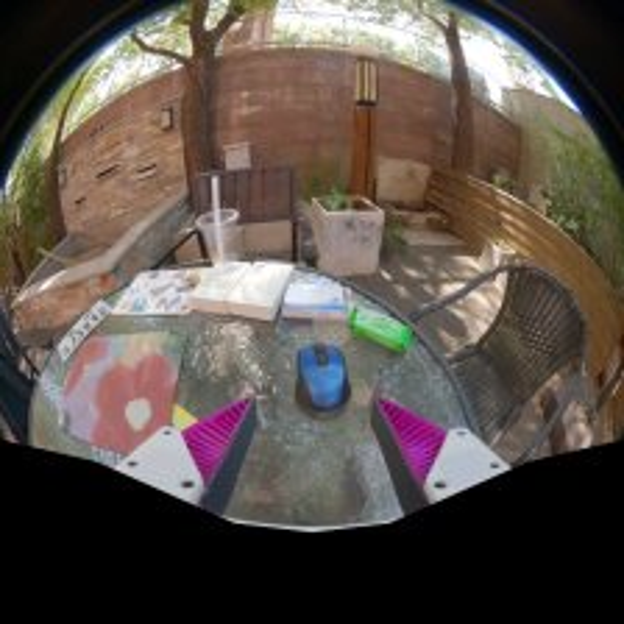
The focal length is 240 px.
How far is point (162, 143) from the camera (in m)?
1.98
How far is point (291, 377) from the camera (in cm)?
29.1
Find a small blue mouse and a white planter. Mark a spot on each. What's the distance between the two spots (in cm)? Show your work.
Small blue mouse: pixel (321, 371), depth ≈ 26.2 cm
White planter: pixel (349, 243), depth ≈ 162.1 cm
Offset in the image plane ≈ 58.4 cm
Depth offset = 162.1 - 26.2 = 135.9 cm
Straight-line distance = sqrt(offset in the image plane^2 + depth offset^2) = sqrt(58.4^2 + 135.9^2) = 147.9 cm
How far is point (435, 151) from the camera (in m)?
2.74
